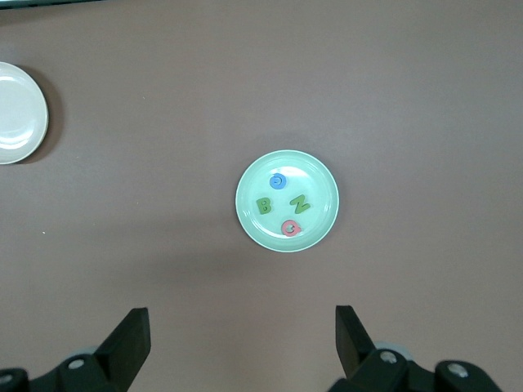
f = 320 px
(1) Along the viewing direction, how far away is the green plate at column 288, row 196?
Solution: About 62.8cm.
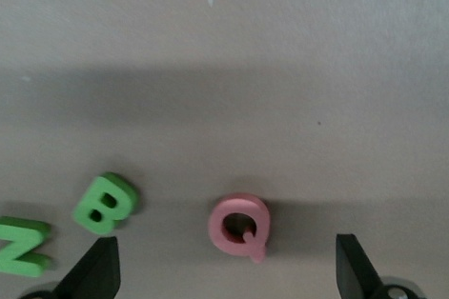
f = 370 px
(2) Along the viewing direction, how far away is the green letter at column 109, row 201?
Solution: About 19.8cm.
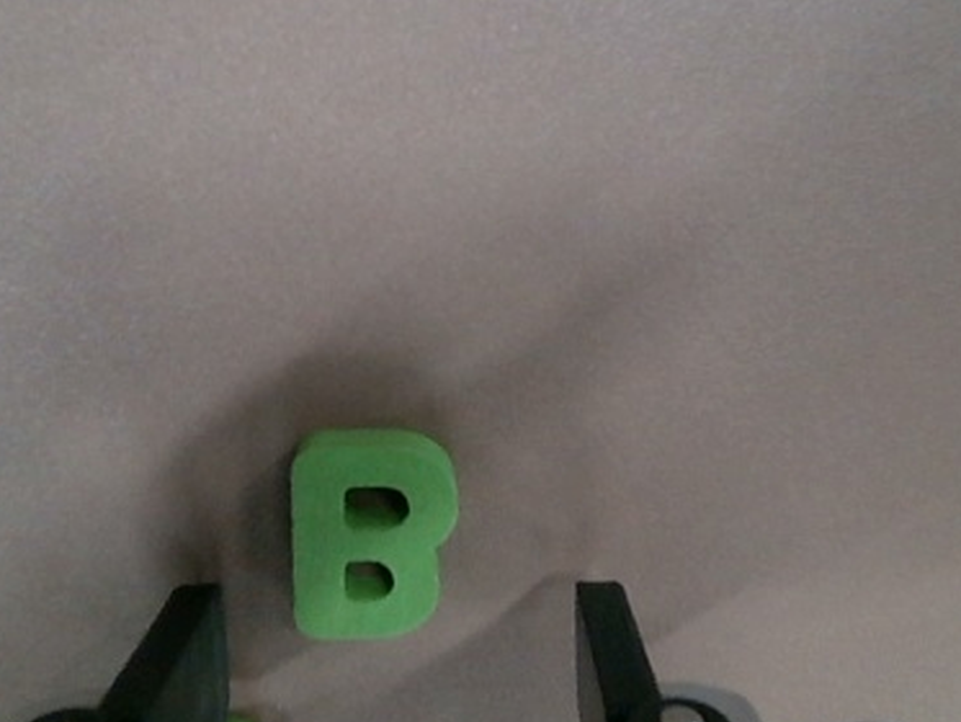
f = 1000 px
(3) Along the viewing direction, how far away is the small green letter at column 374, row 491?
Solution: About 15.4cm.
